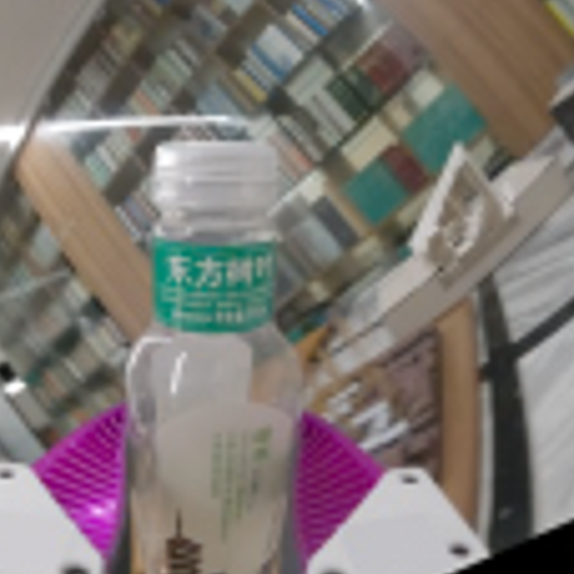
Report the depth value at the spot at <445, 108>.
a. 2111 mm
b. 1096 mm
a
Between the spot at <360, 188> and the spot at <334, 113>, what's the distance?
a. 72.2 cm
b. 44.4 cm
b
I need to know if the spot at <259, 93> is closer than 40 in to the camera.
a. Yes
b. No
b
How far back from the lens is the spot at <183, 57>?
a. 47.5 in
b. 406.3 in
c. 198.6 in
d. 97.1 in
d
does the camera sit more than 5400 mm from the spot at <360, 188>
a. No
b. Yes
a
